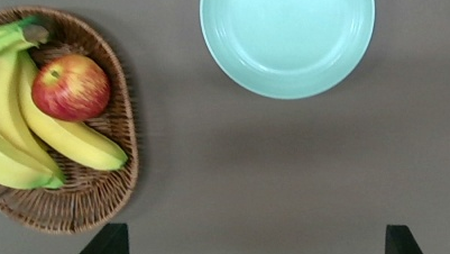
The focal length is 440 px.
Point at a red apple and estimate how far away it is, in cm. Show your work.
Position in the image: (72, 87)
Edges: (71, 54), (71, 120)
Apparent span = 120 − 54 = 66 px
Actual span ≈ 7.4 cm
Depth = focal length × actual span / apparent span = 440 × 7.4 / 66 = 49.3 cm
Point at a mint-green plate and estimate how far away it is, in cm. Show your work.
Position in the image: (288, 1)
Edges: (200, 10), (374, 10)
Apparent span = 374 − 200 = 174 px
Actual span ≈ 19.7 cm
Depth = focal length × actual span / apparent span = 440 × 19.7 / 174 = 49.8 cm
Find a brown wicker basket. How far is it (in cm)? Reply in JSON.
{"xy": [92, 196], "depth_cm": 55.2}
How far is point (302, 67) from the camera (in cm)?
52.2
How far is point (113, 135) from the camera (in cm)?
53.8
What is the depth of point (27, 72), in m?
0.486
